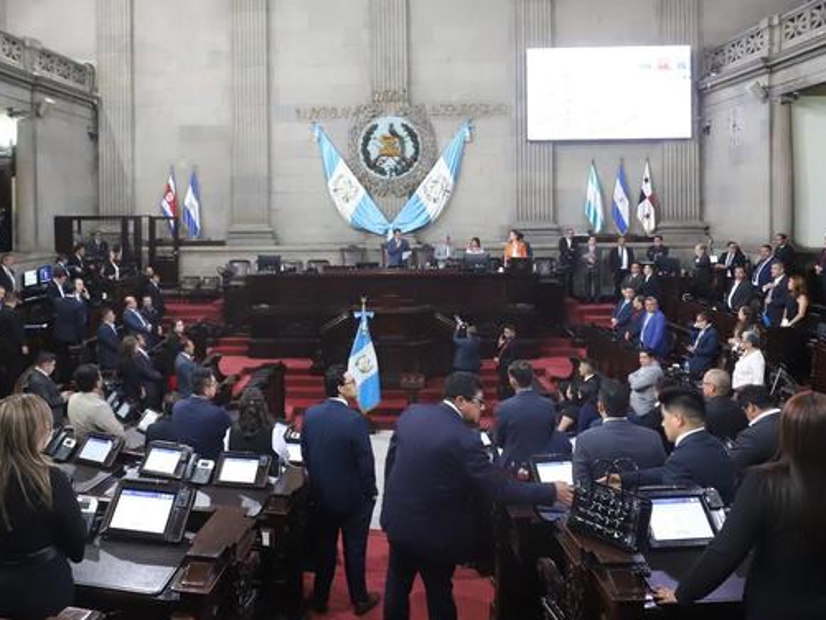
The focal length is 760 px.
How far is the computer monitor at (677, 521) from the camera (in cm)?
335.0
